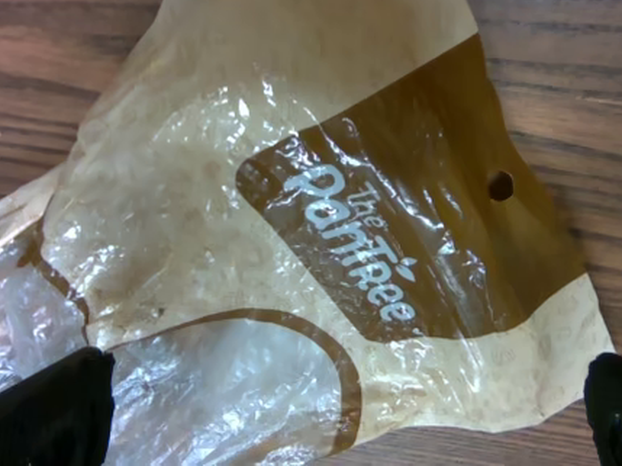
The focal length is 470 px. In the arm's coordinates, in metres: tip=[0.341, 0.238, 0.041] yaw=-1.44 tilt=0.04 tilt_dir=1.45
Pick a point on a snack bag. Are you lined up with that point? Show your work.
Snack bag: at (335, 234)
Going straight down, the gripper lands at: (364, 301)
Error right in the picture: about -0.006 m
Error up in the picture: about 0.020 m
Picture right, in the arm's axes = (cos(yaw), sin(yaw)) = (cos(-1.44), sin(-1.44)) = (0.130, -0.991)
Picture up, in the arm's axes = (-sin(yaw), cos(yaw)) = (0.991, 0.130)
Move = error right * picture right + error up * picture up = -0.006 * (0.130, -0.991) + 0.020 * (0.991, 0.130) = (0.019, 0.009) m
Goal = tip + move = (0.341, 0.238) + (0.019, 0.009) = (0.360, 0.247) m
Distance to move = sqrt(0.019^2 + 0.009^2) = 0.021 m
Lined up (within 0.02 m)? 0.021 >= 0.02, so no
